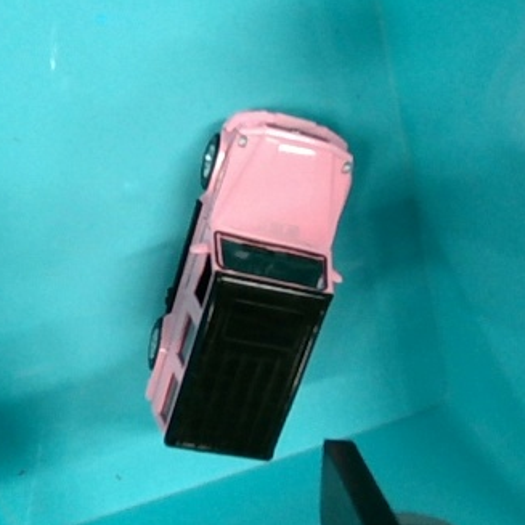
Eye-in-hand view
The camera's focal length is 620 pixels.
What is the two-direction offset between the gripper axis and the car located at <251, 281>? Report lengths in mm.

31 millimeters right, 40 millimeters up.

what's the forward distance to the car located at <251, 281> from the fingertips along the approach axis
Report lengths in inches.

1.2 inches.

